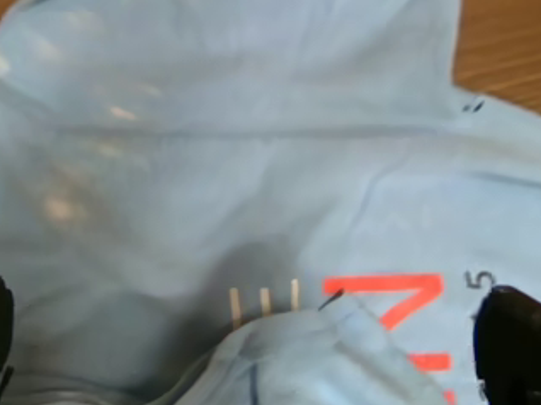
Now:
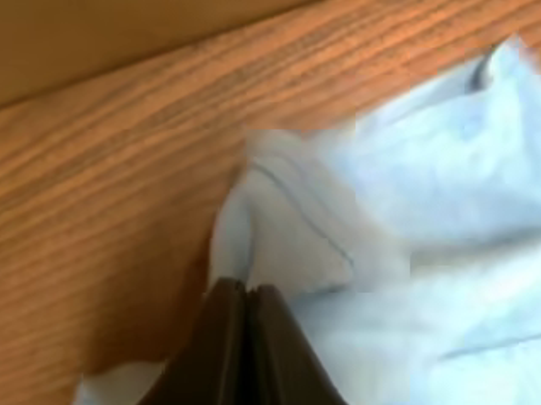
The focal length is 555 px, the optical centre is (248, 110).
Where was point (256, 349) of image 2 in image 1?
on the gripper
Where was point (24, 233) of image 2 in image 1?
out of view
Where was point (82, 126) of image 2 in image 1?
out of view
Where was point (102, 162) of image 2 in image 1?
out of view
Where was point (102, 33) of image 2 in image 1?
out of view
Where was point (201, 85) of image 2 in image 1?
out of view
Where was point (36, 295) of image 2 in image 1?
out of view
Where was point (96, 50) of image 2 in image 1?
out of view
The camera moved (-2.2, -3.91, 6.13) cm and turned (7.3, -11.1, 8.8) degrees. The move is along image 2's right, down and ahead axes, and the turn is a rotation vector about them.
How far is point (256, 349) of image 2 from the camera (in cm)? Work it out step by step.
Same point in image 1: it moves with the camera, so can't triangulate
Depth by eye ≈ 7.1 cm
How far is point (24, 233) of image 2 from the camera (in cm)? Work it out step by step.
Same point in image 1: out of view, so can't triangulate
Depth by eye ≈ 20.6 cm
